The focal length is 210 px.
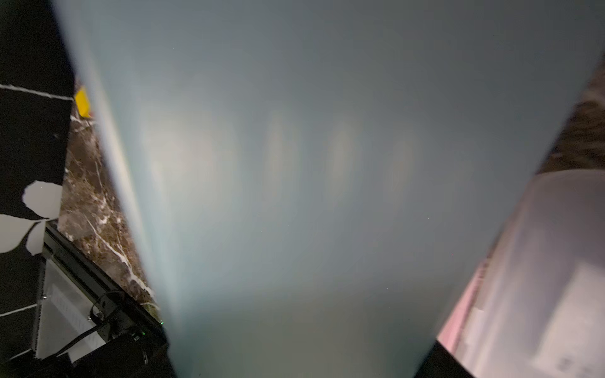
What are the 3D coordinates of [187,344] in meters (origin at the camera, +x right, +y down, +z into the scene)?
(-0.036, 0.045, 0.069)

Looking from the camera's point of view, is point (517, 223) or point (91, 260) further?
point (91, 260)

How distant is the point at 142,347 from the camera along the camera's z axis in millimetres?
290

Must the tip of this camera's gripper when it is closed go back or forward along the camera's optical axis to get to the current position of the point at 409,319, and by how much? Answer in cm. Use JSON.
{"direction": "back", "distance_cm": 1.7}

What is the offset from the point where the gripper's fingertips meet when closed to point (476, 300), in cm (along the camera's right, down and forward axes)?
(12.8, 2.1, 5.9)

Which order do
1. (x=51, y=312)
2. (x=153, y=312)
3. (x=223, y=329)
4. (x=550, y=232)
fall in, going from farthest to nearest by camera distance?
(x=51, y=312) > (x=153, y=312) > (x=550, y=232) > (x=223, y=329)

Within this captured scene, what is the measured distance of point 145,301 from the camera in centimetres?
29.8

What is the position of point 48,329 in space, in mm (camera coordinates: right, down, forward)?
(-481, 241, 405)

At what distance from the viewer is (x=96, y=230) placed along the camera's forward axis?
338 millimetres

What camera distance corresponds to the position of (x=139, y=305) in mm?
305

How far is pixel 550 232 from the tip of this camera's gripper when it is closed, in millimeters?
170

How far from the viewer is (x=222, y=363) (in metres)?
0.069

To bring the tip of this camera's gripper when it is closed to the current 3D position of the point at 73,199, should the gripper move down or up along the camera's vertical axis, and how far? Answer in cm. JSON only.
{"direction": "up", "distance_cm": 4.3}

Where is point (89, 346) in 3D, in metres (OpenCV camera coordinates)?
(-0.350, 0.237, 0.352)

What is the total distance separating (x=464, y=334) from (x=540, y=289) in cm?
5.6

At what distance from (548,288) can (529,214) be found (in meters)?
0.046

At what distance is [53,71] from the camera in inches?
13.15

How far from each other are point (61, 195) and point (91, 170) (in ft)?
0.454

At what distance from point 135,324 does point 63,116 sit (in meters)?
0.348

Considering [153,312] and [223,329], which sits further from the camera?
[153,312]

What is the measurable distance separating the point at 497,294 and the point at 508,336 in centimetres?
2.8

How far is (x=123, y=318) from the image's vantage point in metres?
0.307

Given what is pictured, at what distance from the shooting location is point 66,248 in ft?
1.240

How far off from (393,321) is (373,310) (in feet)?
0.034

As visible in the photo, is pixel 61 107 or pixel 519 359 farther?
pixel 61 107

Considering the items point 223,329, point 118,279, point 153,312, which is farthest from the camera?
point 118,279

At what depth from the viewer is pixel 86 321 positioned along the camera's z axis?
355mm
